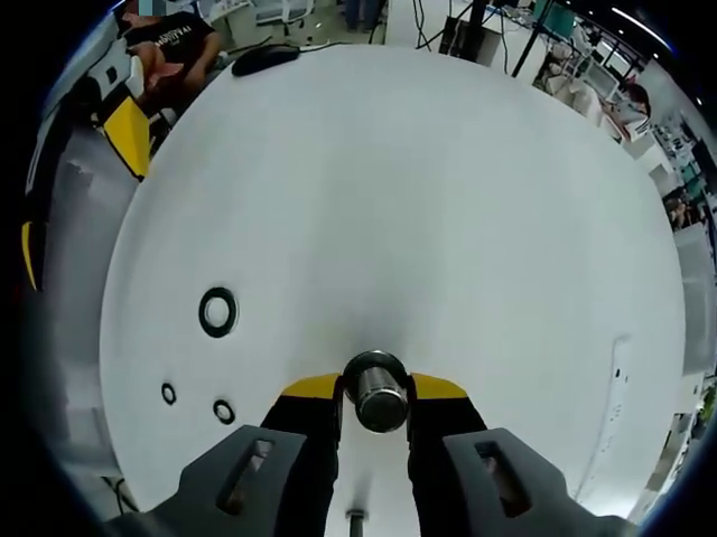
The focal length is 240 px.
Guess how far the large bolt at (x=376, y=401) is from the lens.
around 7.3 cm
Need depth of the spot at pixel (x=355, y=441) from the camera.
around 12.0 cm
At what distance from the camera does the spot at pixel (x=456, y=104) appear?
around 20.4 cm
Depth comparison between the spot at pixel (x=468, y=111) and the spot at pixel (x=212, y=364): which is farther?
the spot at pixel (x=468, y=111)
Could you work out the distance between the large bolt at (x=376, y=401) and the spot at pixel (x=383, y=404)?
around 0.3 cm
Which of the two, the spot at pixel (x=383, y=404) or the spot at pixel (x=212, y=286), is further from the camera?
the spot at pixel (x=212, y=286)
